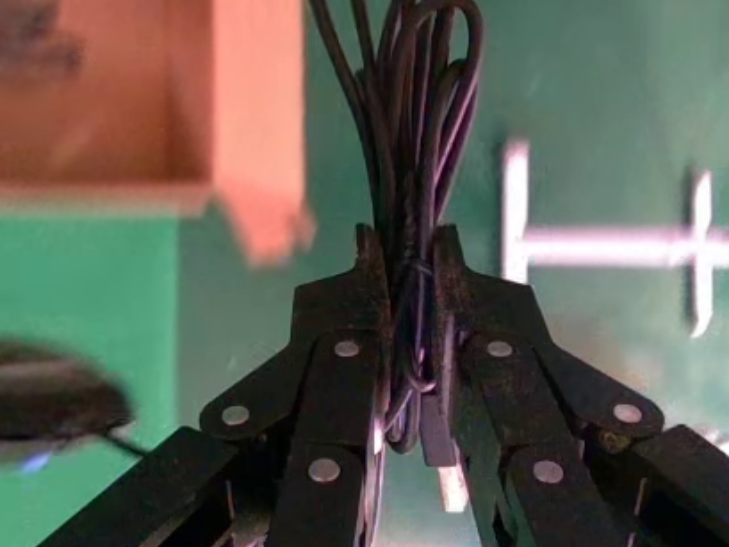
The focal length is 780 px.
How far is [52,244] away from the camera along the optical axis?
45.1 centimetres

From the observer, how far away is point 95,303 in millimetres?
469

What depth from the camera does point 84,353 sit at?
464 mm

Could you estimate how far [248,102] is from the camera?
50.7 centimetres

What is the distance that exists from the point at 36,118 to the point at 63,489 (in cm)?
21.7

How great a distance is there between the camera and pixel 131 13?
0.477 m

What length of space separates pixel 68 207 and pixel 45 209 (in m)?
0.014

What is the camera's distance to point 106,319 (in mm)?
473

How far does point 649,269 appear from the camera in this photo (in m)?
1.385

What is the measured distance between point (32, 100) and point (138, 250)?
0.356 ft

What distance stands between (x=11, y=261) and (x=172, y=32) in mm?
174

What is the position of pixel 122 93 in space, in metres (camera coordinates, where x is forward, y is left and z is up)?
(0.474, 0.150, 0.112)

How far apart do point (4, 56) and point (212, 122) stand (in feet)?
0.398

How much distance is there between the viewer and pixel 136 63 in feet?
1.573

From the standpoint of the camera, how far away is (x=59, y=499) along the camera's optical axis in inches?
17.92

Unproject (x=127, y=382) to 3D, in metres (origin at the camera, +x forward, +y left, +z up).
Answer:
(0.483, 0.147, -0.067)

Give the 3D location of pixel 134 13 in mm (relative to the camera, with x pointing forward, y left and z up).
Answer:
(478, 145, 163)

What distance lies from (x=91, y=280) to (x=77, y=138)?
86 mm
